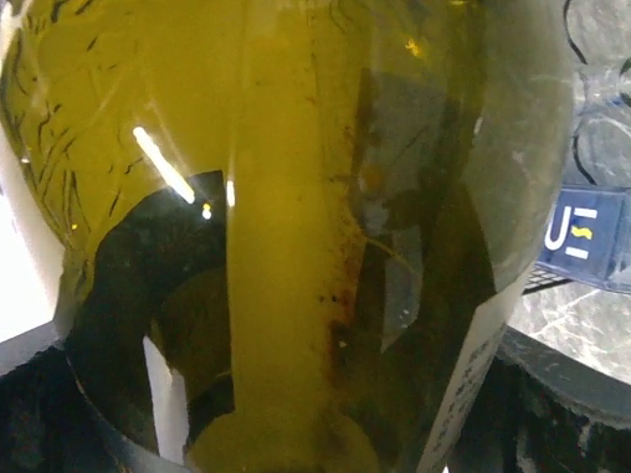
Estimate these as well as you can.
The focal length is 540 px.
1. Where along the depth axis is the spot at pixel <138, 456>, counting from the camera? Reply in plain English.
From where the picture was taken, the spot at pixel <138, 456> is about 85 millimetres away.
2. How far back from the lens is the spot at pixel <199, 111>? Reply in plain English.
The camera is separated from the spot at pixel <199, 111> by 61 millimetres.
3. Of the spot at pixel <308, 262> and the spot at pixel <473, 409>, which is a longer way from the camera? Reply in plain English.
Measured from the camera, the farther of the spot at pixel <308, 262> and the spot at pixel <473, 409> is the spot at pixel <473, 409>.
